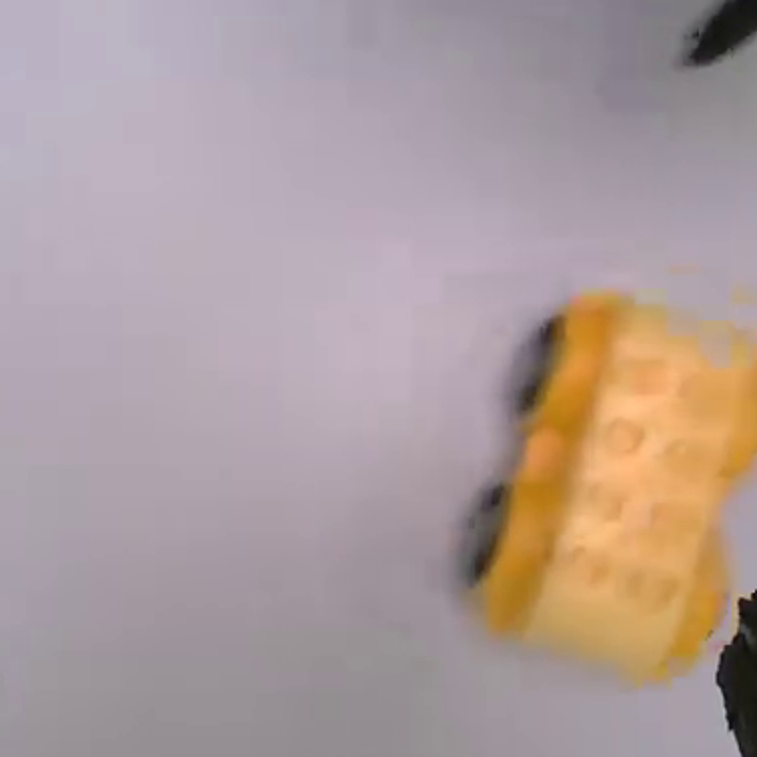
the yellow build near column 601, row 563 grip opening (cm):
4.9
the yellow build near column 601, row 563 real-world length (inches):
3.4
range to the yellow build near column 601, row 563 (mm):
184
